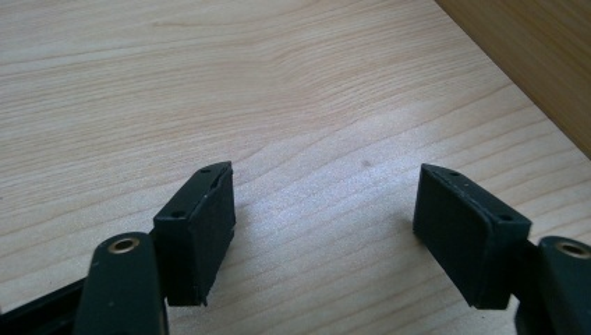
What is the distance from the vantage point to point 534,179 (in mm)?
115

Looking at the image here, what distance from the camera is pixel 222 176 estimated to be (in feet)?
0.274

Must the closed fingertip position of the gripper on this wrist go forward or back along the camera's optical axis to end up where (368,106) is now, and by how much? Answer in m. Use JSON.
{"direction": "forward", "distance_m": 0.019}

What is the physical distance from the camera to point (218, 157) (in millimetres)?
120

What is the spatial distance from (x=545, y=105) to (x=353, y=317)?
0.122 metres

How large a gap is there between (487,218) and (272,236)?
0.211ft

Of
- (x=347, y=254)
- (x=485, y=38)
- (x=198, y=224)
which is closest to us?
(x=198, y=224)

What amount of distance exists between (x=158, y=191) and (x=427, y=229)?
3.65 inches

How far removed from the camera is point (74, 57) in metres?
0.148

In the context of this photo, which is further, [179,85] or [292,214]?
[179,85]

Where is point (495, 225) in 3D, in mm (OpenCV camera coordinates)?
(41, 12, 61)

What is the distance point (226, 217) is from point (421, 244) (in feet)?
0.216

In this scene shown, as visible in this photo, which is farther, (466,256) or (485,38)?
(485,38)

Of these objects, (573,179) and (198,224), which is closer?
(198,224)

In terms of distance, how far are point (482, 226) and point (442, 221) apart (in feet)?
0.048

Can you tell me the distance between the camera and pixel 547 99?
0.128 meters

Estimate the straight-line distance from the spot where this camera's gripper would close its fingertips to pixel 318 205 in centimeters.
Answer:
0.8

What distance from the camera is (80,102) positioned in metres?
0.134

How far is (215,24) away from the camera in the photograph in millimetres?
161

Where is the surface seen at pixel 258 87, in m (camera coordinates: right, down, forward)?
(-0.017, -0.037, 0.138)

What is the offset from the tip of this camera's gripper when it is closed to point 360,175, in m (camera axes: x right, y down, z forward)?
(0.015, -0.005, 0.002)

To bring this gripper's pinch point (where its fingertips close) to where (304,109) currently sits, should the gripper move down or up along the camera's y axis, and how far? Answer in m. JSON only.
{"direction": "up", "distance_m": 0.033}

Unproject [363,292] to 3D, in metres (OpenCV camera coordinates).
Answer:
(0.021, 0.039, 0.095)

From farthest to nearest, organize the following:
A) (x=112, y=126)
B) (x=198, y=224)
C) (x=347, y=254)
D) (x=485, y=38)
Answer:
(x=485, y=38) → (x=112, y=126) → (x=347, y=254) → (x=198, y=224)

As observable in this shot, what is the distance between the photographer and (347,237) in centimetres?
10.4

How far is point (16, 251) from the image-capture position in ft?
0.331
